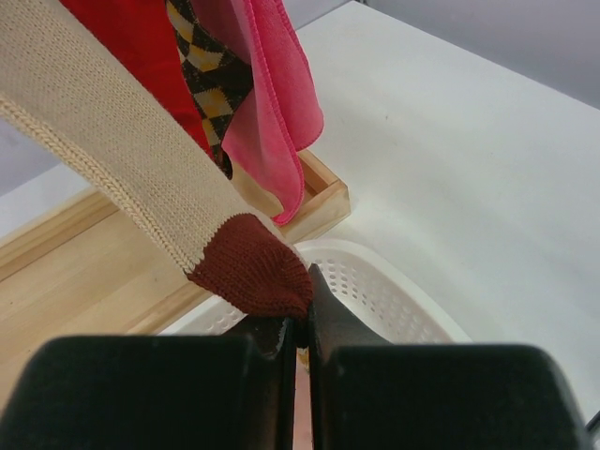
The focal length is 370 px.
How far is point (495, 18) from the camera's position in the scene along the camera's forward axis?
1.872 feet

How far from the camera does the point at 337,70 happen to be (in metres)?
0.616

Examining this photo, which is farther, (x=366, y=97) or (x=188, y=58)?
(x=366, y=97)

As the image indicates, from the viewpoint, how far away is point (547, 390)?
32 mm

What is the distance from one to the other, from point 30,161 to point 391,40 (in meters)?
0.640

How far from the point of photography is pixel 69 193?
1.841 feet

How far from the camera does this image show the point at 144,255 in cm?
46.2

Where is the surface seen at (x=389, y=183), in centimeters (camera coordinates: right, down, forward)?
(10.7, -5.4, 46.5)

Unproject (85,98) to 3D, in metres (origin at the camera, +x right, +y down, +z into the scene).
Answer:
(-0.052, -0.030, 0.085)

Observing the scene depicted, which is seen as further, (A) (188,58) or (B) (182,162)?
(A) (188,58)

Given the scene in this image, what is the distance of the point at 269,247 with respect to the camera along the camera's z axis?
101 mm

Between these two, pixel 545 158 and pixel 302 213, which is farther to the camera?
pixel 545 158

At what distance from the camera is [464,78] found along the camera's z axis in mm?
551

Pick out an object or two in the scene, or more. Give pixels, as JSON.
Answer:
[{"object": "large pink cloth", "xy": [272, 102]}]

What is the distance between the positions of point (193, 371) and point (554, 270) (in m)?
0.427

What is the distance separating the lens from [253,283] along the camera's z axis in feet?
0.321

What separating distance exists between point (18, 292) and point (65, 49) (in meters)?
0.504

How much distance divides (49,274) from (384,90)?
0.539 m
